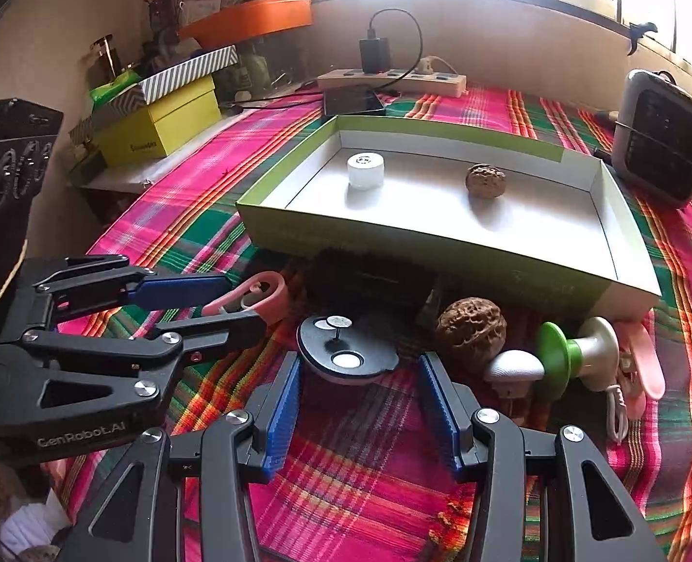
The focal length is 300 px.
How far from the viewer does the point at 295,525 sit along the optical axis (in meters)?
0.087

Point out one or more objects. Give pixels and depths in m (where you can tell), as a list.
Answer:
- black disc (346,346): 0.114 m
- orange tray (248,17)
- yellow box (159,126): 0.342 m
- black charger (375,55): 0.389 m
- grey-and-black small fan heater (662,139)
- pink-green plaid cloth (361,492): 0.094 m

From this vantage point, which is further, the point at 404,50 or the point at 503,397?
the point at 404,50

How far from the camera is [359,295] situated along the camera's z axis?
5.39 inches

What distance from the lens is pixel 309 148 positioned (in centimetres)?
21.9

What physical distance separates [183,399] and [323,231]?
4.50 inches

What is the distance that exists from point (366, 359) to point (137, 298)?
0.381ft

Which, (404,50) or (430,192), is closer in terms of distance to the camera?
(430,192)

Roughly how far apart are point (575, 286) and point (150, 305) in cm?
20.8

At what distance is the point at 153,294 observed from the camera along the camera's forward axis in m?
0.130

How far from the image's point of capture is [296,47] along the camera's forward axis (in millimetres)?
501

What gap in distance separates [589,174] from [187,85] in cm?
53.5

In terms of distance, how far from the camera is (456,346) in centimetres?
10.5

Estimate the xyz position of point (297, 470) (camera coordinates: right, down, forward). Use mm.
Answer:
(-20, 76, 103)

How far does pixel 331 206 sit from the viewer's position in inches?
8.15

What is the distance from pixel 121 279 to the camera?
4.84 inches

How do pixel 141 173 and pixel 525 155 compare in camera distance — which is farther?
pixel 141 173

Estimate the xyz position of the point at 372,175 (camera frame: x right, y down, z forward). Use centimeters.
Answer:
(1.9, -7.6, 20.6)
